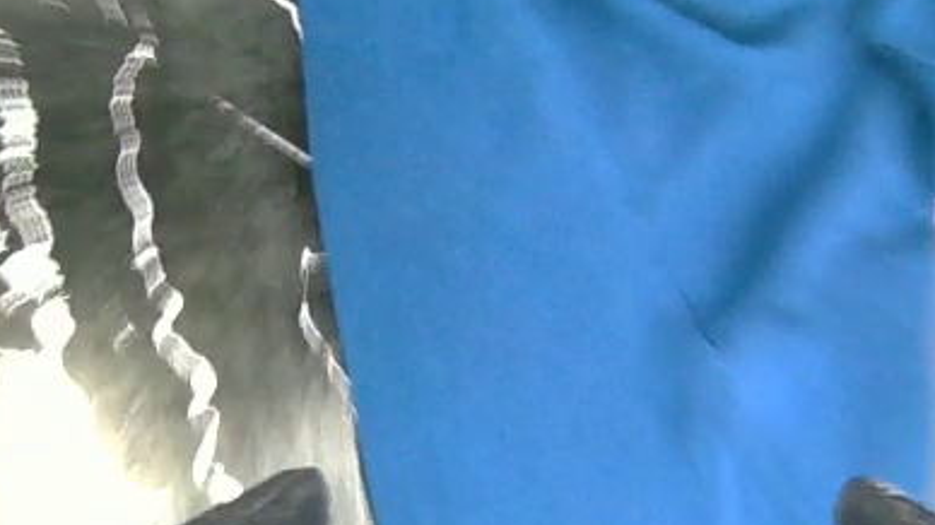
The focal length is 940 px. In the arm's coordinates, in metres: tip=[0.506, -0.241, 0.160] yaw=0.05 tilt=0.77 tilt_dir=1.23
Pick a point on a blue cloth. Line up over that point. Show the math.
Blue cloth: pixel (642, 39)
Where the gripper would land: (422, 365)
Offset right in the picture ~ 0.064 m
Offset up in the picture ~ 0.096 m
Picture right, in the arm's axes = (cos(yaw), sin(yaw)) = (cos(0.05), sin(0.05)) = (0.999, 0.050)
Picture up, in the arm's axes = (-sin(yaw), cos(yaw)) = (-0.050, 0.999)
Move = offset right * picture right + offset up * picture up = 0.064 * (0.999, 0.050) + 0.096 * (-0.050, 0.999) = (0.059, 0.099) m
New position = tip + move = (0.506, -0.241) + (0.059, 0.099) = (0.565, -0.142) m
Length of the move = sqrt(0.059**2 + 0.099**2) = 0.115 m
Lined up to begin with (within 0.02 m)? 0.115 >= 0.02, so no
